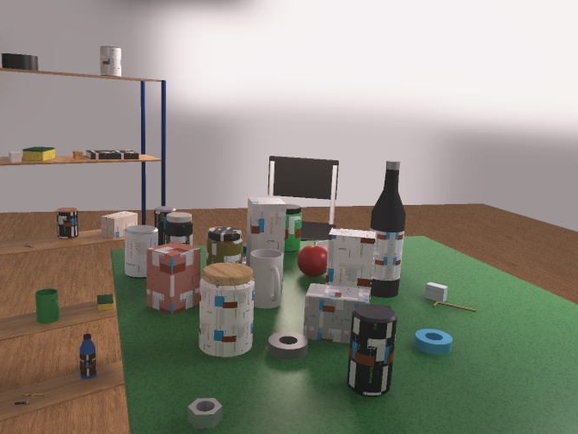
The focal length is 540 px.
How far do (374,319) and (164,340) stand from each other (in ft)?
1.271

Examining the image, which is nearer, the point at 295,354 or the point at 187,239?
the point at 295,354

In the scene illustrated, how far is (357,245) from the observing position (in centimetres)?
109.9

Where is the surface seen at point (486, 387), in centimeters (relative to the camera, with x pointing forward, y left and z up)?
(82.3, -30.8, -26.5)

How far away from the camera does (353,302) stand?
36.88 inches

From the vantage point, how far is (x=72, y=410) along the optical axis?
205.6 centimetres

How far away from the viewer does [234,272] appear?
0.876 meters

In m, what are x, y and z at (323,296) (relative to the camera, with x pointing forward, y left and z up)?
(0.949, -0.062, -0.142)

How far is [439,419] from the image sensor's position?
732mm

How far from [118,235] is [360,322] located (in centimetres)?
158.0

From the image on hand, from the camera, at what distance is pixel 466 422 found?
28.66 inches

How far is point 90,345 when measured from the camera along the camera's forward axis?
225.2cm

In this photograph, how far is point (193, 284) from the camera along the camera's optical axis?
42.66 inches

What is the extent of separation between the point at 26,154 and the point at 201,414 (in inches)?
60.50

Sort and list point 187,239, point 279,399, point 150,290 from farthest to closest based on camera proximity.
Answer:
point 187,239, point 150,290, point 279,399

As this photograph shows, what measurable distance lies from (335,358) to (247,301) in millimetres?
178

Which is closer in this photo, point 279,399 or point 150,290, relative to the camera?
point 279,399
